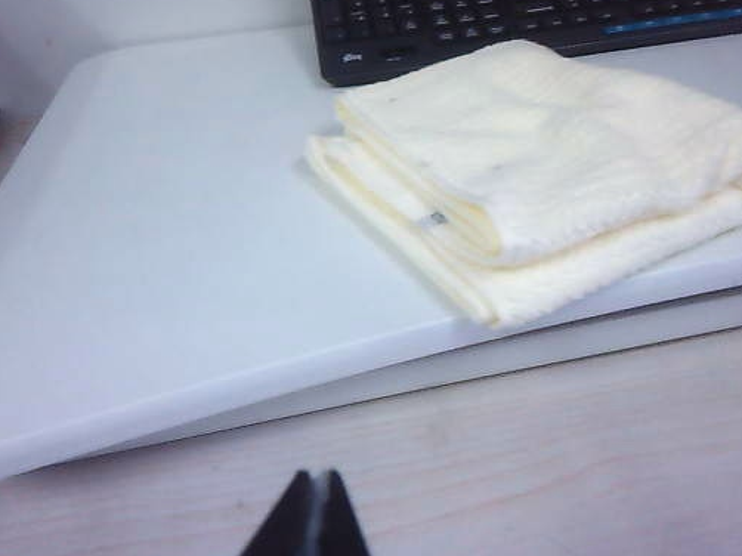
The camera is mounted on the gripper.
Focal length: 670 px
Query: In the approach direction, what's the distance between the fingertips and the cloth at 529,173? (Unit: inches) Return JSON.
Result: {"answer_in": 7.7}
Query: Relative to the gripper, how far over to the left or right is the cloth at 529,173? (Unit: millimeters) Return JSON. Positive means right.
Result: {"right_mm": 69}
